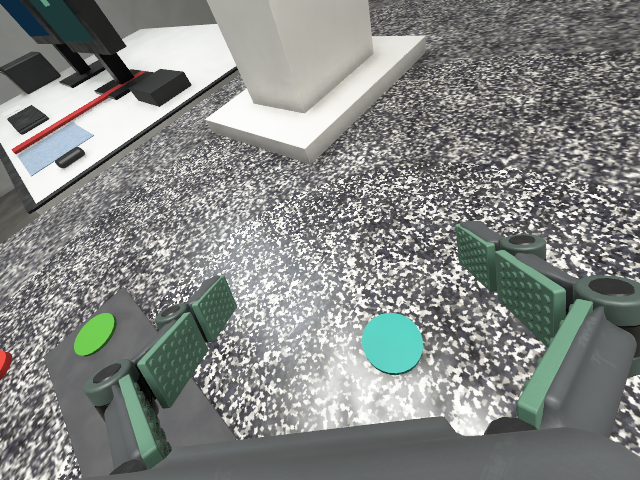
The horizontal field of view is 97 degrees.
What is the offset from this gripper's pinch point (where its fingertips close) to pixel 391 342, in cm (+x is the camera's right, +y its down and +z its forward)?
(7.1, 10.0, 15.2)

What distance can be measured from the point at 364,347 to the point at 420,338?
0.209 ft

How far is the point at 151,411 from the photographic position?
0.099 m

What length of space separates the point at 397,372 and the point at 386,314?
0.066 m

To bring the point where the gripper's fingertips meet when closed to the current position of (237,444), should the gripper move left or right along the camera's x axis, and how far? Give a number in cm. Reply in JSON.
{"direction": "left", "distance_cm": 2.6}

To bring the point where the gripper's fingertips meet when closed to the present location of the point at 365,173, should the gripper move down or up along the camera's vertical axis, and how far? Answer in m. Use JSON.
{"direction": "up", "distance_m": 0.140}

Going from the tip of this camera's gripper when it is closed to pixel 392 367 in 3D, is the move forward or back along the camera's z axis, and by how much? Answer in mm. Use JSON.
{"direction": "forward", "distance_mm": 137}

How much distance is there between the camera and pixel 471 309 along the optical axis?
33.0 cm

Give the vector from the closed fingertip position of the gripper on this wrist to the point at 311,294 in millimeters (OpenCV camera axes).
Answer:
(-22, 60, 228)

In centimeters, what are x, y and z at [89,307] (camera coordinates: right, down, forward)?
(-40.9, 12.0, 49.9)

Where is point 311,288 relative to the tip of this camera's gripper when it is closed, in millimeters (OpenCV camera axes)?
(-23, 52, 234)

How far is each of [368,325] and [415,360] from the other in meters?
0.063

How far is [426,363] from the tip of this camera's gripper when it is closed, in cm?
21.1

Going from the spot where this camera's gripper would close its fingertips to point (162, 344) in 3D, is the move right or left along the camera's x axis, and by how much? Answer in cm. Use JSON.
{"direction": "left", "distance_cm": 7.6}

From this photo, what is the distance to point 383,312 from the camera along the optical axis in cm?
35.5

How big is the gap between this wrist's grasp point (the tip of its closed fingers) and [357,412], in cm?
21.2

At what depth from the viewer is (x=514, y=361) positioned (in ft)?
0.948

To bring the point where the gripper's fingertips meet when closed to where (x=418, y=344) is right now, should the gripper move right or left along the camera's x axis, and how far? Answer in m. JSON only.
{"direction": "right", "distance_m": 0.099}

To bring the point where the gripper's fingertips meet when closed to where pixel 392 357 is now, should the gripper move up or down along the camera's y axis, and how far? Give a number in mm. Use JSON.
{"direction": "down", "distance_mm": 113}

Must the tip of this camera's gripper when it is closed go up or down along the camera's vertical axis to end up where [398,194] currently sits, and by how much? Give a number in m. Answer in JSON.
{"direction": "up", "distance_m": 0.093}
